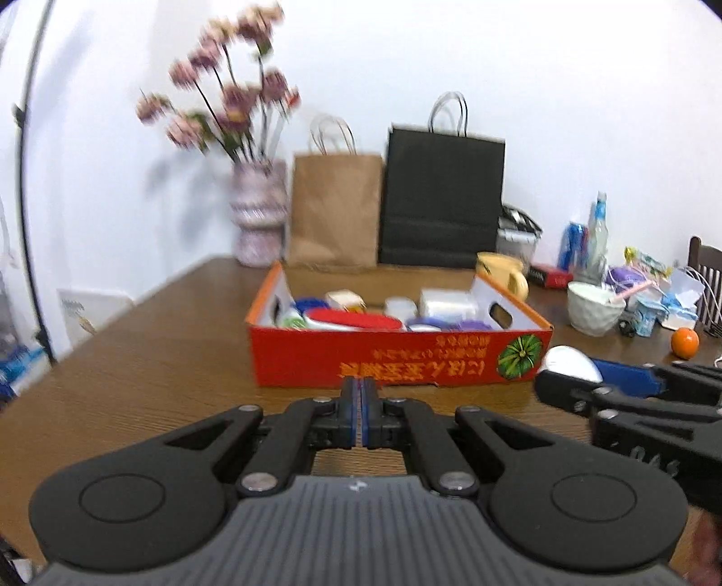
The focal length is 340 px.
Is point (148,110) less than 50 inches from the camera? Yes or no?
yes
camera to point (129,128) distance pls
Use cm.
It's 71.0 centimeters away.
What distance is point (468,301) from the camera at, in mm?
It's 488 millimeters away.
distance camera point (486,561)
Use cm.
It's roughly 3.7 centimeters from the lens.
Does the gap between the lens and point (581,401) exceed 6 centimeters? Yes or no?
yes
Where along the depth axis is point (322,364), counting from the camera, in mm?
About 317 millimeters from the camera.
